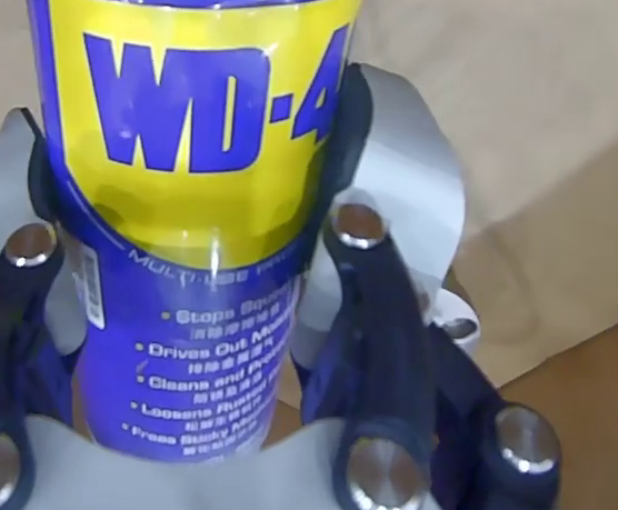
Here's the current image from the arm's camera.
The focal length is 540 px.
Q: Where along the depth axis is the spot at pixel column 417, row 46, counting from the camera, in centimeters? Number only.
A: 14.4
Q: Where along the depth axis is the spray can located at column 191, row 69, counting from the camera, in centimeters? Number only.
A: 7.3
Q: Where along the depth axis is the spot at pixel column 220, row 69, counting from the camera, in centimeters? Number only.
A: 7.4
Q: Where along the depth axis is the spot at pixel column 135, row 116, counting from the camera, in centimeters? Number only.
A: 7.8
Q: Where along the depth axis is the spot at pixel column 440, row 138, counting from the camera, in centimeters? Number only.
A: 9.9
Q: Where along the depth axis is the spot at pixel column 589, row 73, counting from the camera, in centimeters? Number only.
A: 15.5
